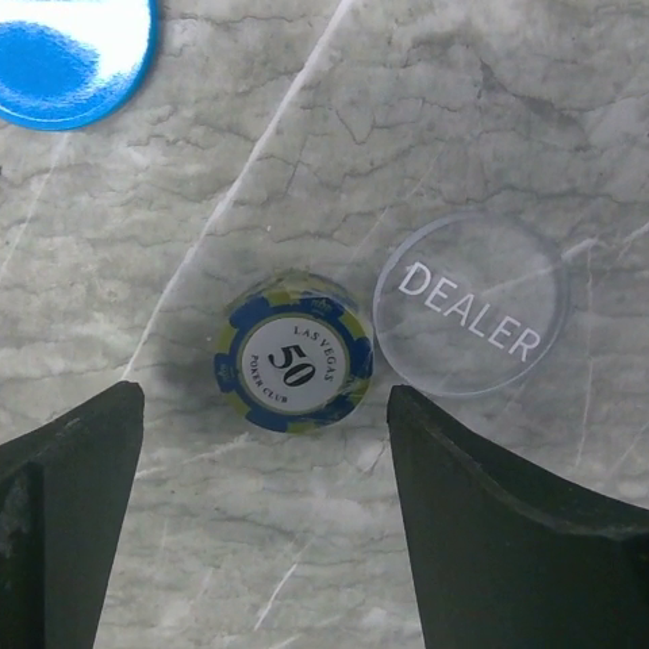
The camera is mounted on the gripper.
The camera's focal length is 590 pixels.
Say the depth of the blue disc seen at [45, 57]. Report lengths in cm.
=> Around 12.8 centimetres.
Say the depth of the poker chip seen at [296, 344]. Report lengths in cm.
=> Around 14.5 centimetres.
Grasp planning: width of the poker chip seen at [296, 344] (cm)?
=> Best guess: 3.9 centimetres.
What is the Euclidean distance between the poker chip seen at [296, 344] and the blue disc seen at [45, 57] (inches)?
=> Approximately 3.4 inches.
